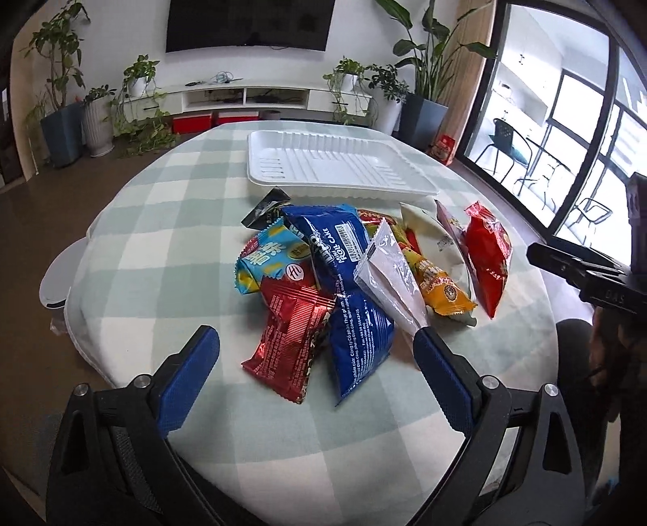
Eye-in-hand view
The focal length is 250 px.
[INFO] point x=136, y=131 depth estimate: 136 cm
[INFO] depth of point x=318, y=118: 212 cm
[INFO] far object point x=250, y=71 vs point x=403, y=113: point x=403, y=113
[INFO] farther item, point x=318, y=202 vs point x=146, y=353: point x=318, y=202
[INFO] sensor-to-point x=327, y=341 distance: 17 cm
